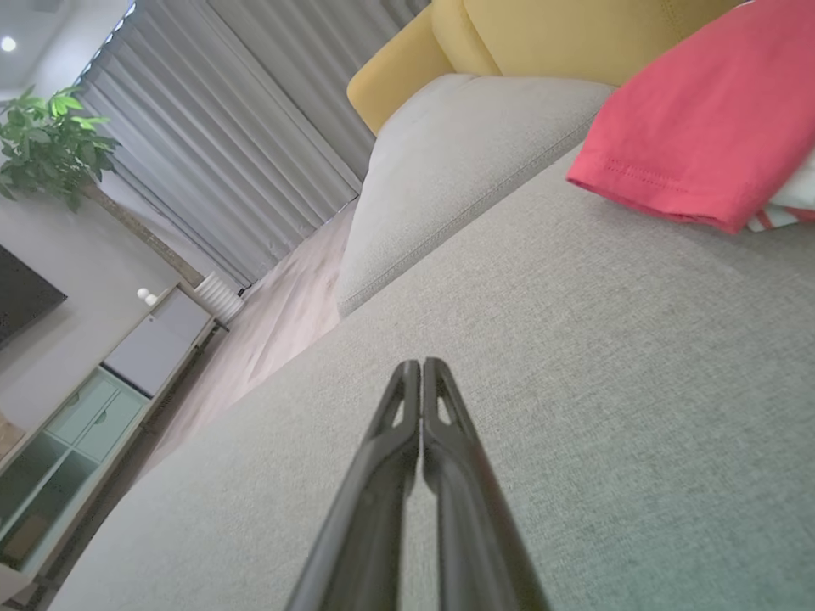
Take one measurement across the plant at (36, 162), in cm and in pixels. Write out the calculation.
True size: about 74.7 cm
Edges: (5, 196), (81, 114)
Apparent size = sqrt((81 - 5)^2 + (196 - 114)^2) = 112 px
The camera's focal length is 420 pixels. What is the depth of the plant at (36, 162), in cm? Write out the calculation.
Distance = focal length * true size / apparent size = 420 * 74.7 / 112 = 280.1 cm
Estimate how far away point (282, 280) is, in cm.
314.8
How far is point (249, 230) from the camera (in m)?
3.86
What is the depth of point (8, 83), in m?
2.99
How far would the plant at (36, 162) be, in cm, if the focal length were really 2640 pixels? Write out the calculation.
Distance = focal length * true size / apparent size = 2640 * 74.7 / 112 = 1760.8 cm
